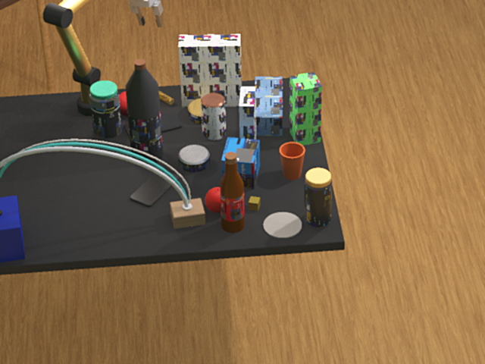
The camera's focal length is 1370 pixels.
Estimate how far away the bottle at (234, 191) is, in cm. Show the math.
Real size ≈ 5.9 cm
Endpoints: (220, 192), (243, 191)
Apparent size = sqrt((243 - 220)^2 + (192 - 191)^2) = 23 px
Depth = focal length * real size / apparent size = 1370 * 5.9 / 23 = 351.4 cm
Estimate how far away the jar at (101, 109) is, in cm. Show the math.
Real size ≈ 7.9 cm
Endpoints: (91, 111), (119, 108)
Apparent size = sqrt((119 - 91)^2 + (111 - 108)^2) = 28 px
Depth = focal length * real size / apparent size = 1370 * 7.9 / 28 = 386.5 cm
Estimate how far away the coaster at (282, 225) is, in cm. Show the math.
Real size ≈ 9.6 cm
Endpoints: (264, 225), (301, 225)
Apparent size = 301 - 264 = 37 px
Depth = focal length * real size / apparent size = 1370 * 9.6 / 37 = 355.5 cm
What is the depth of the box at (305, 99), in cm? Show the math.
Real size ≈ 20.3 cm
Endpoints: (304, 144), (306, 73)
Apparent size = sqrt((306 - 304)^2 + (144 - 73)^2) = 71 px
Depth = focal length * real size / apparent size = 1370 * 20.3 / 71 = 391.7 cm
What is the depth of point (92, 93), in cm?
375.8
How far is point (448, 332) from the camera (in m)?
4.07
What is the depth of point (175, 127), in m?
3.87
